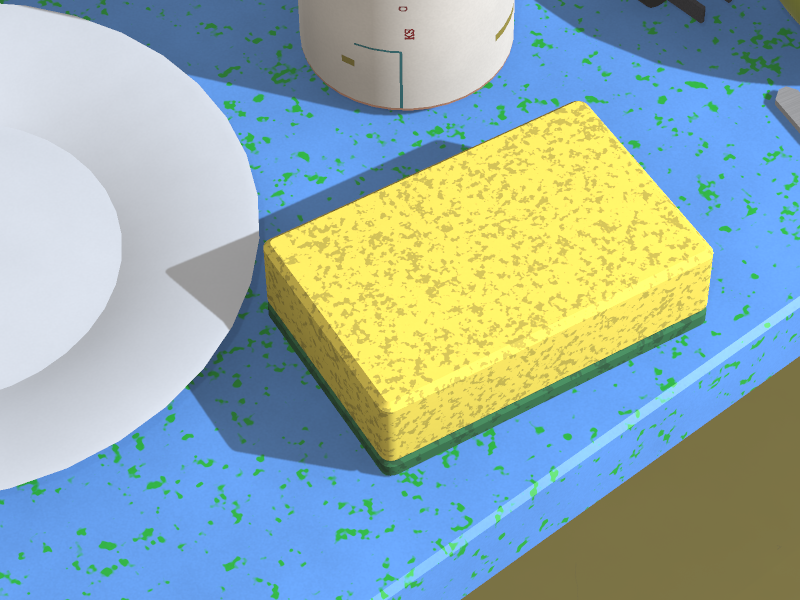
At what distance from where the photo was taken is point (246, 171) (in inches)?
31.48

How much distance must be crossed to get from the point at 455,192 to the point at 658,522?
107.7cm

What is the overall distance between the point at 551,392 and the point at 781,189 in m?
0.105

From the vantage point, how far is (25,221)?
80.2cm

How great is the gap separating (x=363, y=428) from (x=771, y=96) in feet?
0.591

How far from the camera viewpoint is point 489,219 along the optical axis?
76.4 cm

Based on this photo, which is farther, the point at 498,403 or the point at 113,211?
the point at 113,211

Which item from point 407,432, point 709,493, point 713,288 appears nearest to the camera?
point 407,432

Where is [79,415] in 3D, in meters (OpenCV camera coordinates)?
(-0.087, 0.031, 0.748)

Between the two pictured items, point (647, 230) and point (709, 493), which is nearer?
point (647, 230)

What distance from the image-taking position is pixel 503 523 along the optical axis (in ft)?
2.443

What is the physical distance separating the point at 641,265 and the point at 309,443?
104 millimetres

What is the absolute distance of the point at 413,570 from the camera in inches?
28.74

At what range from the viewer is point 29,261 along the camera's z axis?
0.793 m

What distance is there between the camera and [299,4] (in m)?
0.829

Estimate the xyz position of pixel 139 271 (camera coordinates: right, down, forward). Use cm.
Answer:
(-7.5, -0.8, 78.6)

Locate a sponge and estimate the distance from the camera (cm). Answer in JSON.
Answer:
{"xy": [486, 285], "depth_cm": 74.9}

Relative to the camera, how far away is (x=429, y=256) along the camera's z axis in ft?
2.479
